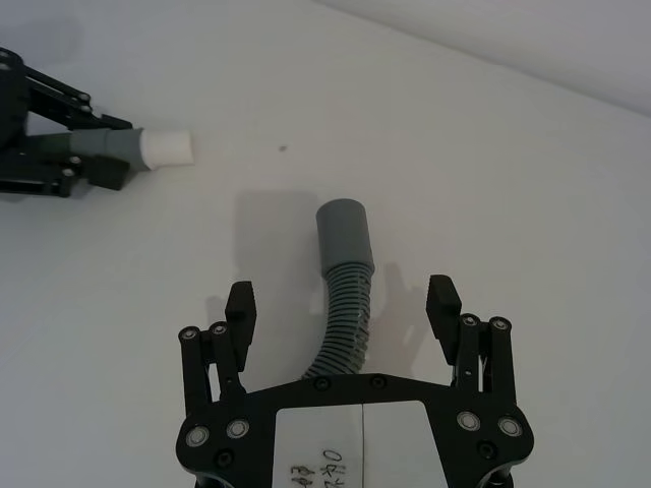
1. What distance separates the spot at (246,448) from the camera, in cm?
9.9
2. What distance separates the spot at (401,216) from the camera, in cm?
22.6
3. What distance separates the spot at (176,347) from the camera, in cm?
19.5
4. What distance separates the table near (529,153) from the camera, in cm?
24.1
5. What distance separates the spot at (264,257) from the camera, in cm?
22.1
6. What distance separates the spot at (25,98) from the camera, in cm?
20.3
